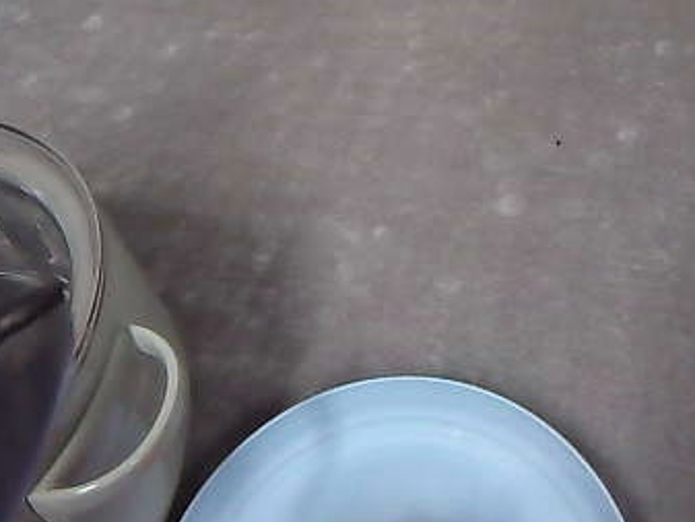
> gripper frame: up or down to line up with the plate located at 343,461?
Down
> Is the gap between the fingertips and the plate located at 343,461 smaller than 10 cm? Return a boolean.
False
